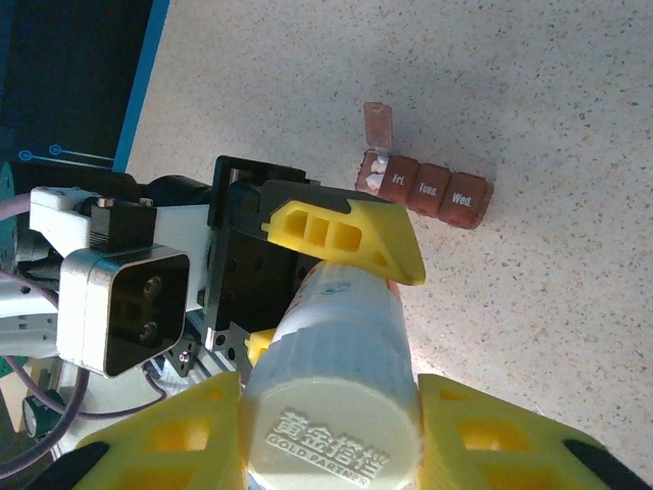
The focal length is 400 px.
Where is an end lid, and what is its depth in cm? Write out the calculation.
Location: (378, 123)
Endpoints: (377, 102), (380, 151)
Apparent size = sqrt((380 - 377)**2 + (151 - 102)**2) = 49 px
Real size ~ 4.1 cm
Depth = focal length * real size / apparent size = 400 * 4.1 / 49 = 33.5 cm
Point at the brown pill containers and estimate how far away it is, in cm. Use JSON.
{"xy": [429, 190], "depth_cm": 31.4}
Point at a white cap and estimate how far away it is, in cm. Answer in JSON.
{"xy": [333, 419], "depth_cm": 7.7}
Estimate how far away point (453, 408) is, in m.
0.073
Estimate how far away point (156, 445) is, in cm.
6.6
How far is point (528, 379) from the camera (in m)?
0.288
